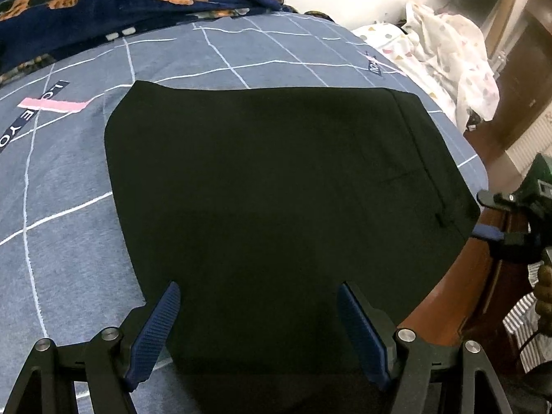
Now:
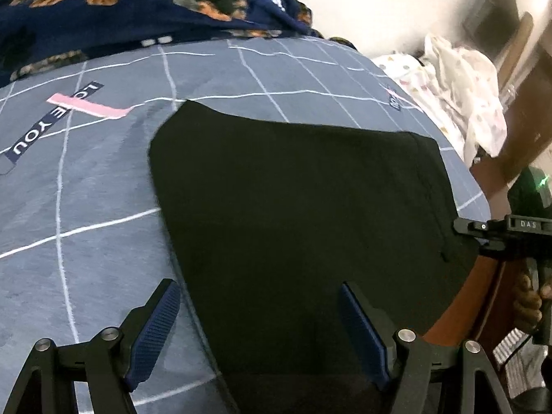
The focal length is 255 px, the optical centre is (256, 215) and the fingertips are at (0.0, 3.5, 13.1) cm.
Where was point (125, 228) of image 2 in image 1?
[84, 214]
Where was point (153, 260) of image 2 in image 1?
[109, 243]
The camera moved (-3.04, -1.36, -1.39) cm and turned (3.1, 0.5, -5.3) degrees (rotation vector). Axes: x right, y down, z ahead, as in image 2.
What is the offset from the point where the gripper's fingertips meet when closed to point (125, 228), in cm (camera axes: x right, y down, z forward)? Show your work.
Match in image 1: (84, 214)
Lens distortion: too large to triangulate
Depth by eye ≈ 16.5 cm
Right of the camera ≈ -9.4 cm
Down from the camera ≈ 0.9 cm
From the fingertips = (right, down, depth) − fingertips = (-9.4, 0.9, 16.5) − (0.0, 3.5, 13.1) = (-9.4, -2.6, 3.4) cm
Between the fingers? no
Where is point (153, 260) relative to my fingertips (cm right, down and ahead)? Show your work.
Match in image 1: (109, 243)
Lens distortion: too large to triangulate
Depth by eye ≈ 16.1 cm
Right of the camera ≈ -7.1 cm
Down from the camera ≈ 3.1 cm
From the fingertips = (right, down, depth) − fingertips = (-7.1, 3.1, 16.1) − (0.0, 3.5, 13.1) = (-7.1, -0.4, 3.0) cm
Between the fingers? no
